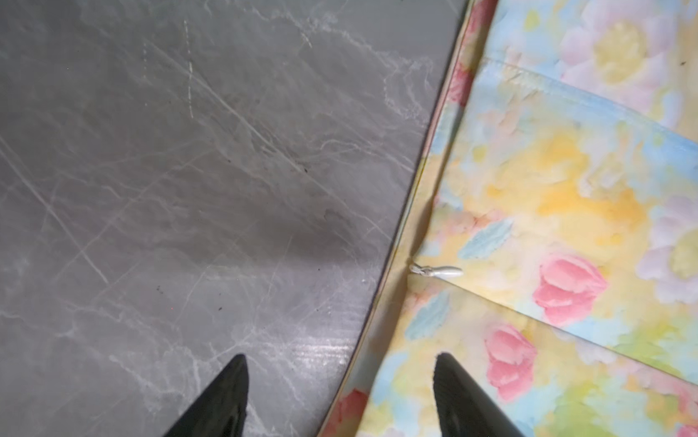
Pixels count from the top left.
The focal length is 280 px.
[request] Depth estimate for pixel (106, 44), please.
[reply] 0.124 meters.
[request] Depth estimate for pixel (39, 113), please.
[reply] 0.125 meters.
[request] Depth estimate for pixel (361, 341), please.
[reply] 0.151 meters.
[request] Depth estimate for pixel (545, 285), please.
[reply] 0.143 meters.
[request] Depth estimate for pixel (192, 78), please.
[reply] 0.128 meters.
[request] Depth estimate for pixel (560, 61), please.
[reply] 0.127 meters.
